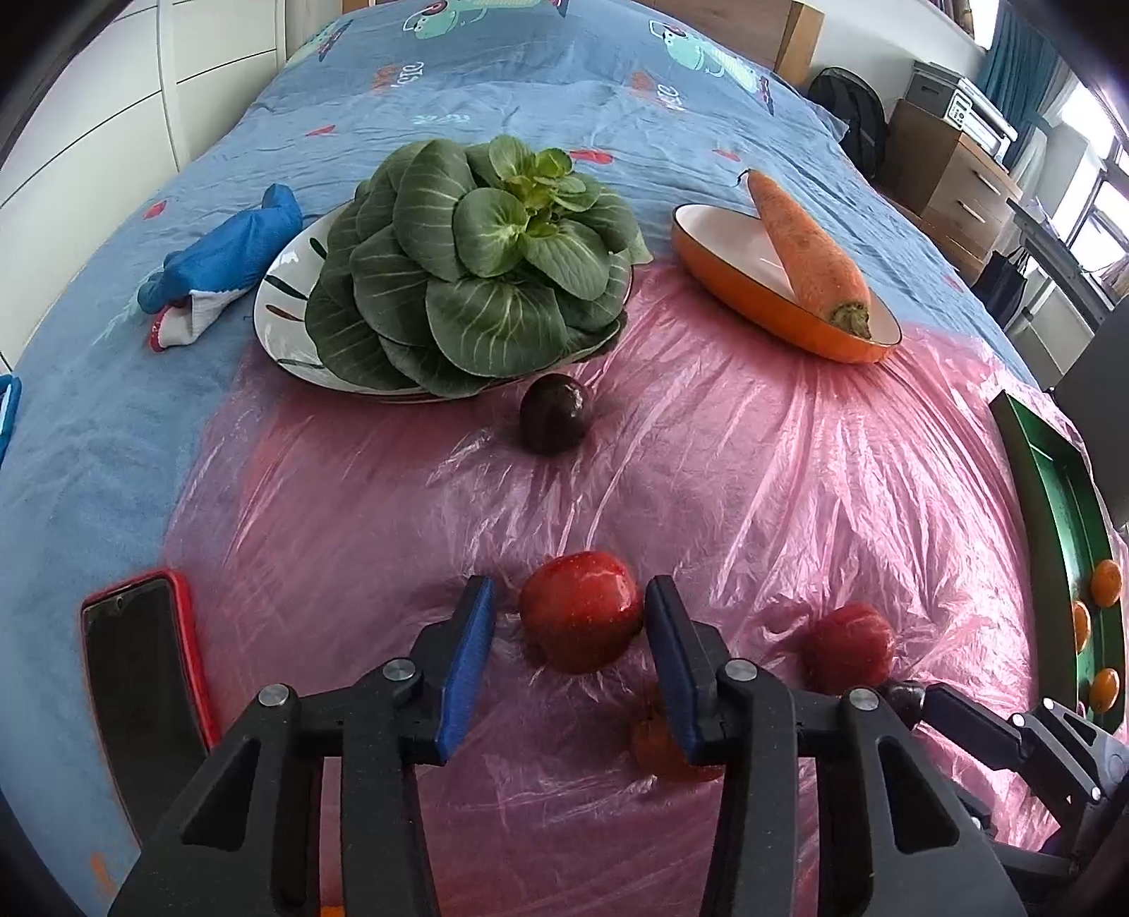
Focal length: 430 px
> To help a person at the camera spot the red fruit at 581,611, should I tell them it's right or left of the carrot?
left
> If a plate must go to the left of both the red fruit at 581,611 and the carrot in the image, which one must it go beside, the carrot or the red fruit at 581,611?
the red fruit
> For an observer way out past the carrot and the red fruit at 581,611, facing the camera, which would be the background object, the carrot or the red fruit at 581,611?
the red fruit
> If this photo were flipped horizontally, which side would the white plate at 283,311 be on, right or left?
right
